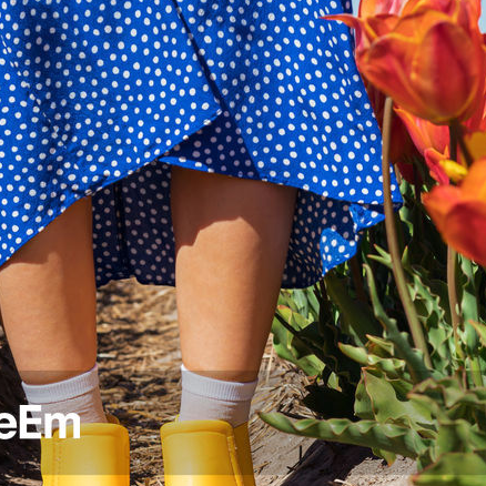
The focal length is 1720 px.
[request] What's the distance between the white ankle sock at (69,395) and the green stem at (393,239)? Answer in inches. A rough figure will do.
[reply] 16 inches
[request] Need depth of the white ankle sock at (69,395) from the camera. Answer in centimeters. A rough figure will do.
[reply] 160 centimeters
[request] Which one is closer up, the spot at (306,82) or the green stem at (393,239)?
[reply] the green stem at (393,239)
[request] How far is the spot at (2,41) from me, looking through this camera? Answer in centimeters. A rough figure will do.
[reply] 152 centimeters
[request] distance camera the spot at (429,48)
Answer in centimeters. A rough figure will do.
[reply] 118 centimeters
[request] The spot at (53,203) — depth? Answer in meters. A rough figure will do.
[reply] 1.52 meters
